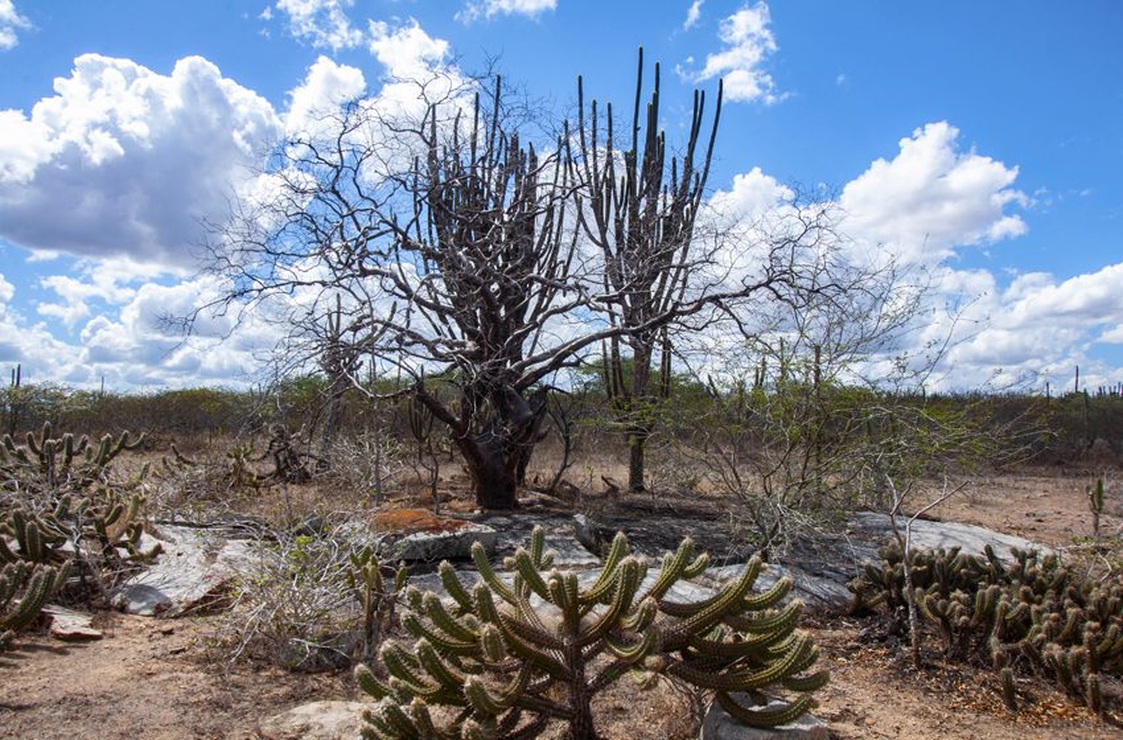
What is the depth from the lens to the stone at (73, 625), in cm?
525.0
